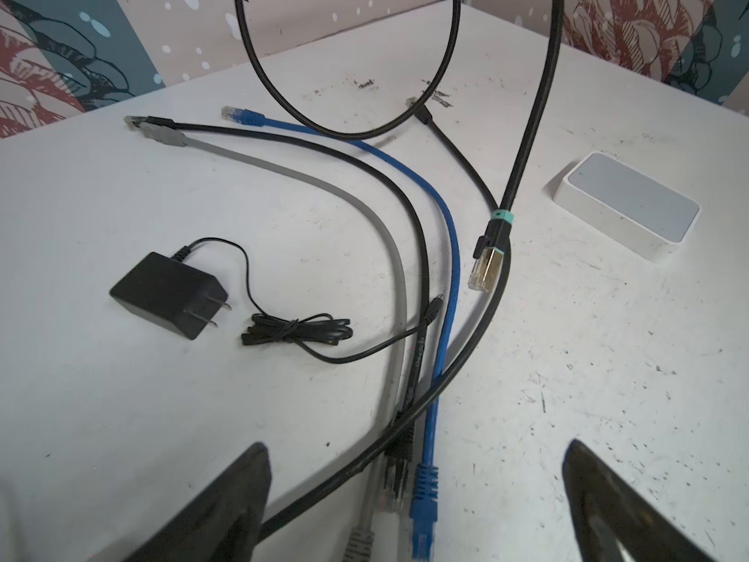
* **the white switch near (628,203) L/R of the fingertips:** right
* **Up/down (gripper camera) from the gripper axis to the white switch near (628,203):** up
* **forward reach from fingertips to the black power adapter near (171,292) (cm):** 11
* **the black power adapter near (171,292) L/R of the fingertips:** left
